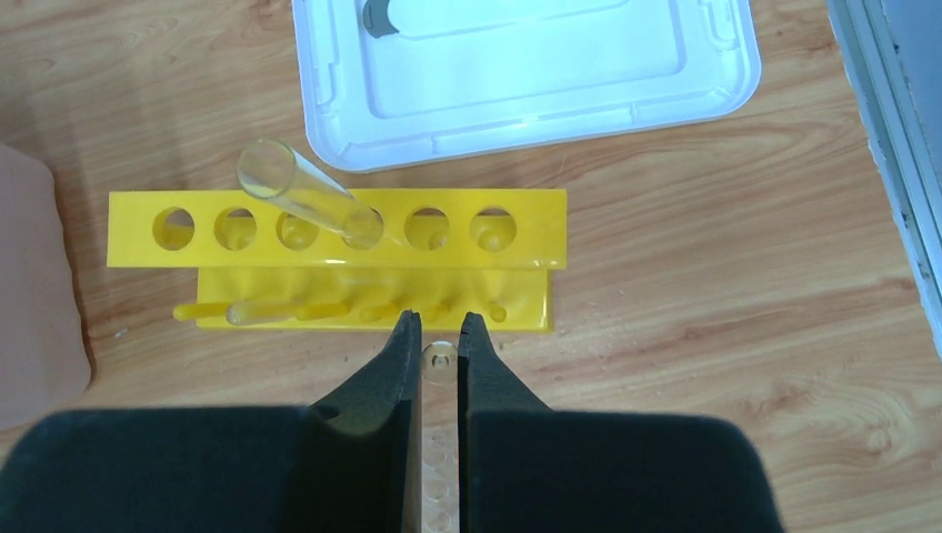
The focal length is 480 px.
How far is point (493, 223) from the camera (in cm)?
23.1
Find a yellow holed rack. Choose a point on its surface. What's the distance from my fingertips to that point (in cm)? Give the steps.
Where the fingertips would meet: pixel (447, 326), depth ≈ 14.9 cm
Yellow holed rack: pixel (469, 250), depth ≈ 22.8 cm
Ahead = object depth − fingertip depth = 22.8 − 14.9 = 7.9 cm
Right of the fingertips ≈ 0.7 cm
Down from the fingertips ≈ -2.6 cm
Total distance = √(ahead² + right² + down²) = √(7.9² + 0.7² + (-2.6)²) = 8.3 cm
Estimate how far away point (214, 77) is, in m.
0.335
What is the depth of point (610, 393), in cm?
30.9
